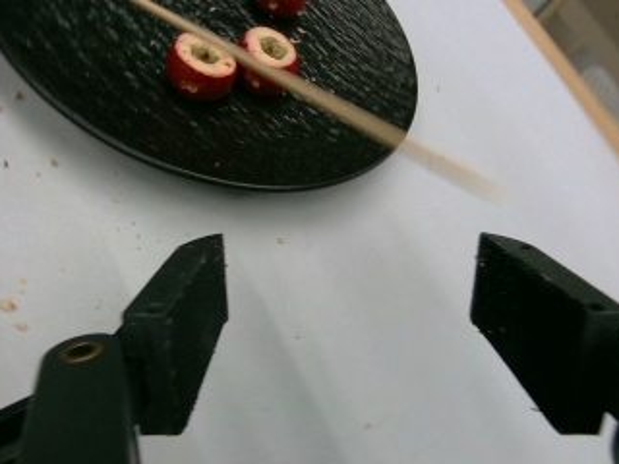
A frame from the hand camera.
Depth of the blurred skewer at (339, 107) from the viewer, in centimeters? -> 21.5 cm, roughly.
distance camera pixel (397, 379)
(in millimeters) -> Depth: 178 mm.
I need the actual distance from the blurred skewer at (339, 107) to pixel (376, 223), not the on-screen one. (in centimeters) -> Approximately 6.2 cm.
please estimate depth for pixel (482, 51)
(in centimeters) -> I'd say 33.3 cm.
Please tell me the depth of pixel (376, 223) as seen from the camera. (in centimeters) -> It's 21.1 cm away.
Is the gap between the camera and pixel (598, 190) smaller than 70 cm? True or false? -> true
